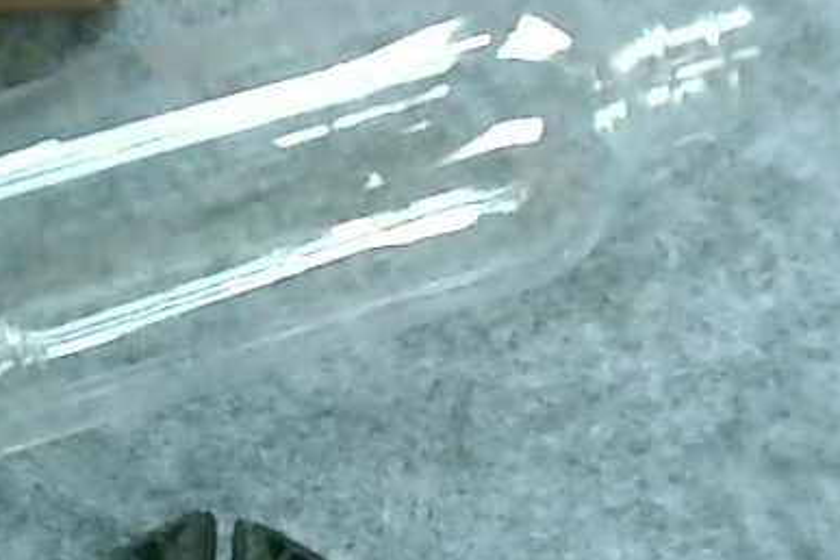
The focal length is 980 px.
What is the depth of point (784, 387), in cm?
13.5
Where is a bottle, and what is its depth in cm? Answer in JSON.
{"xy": [31, 261], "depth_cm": 14.3}
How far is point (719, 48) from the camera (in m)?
0.142
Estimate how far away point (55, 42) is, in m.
0.147
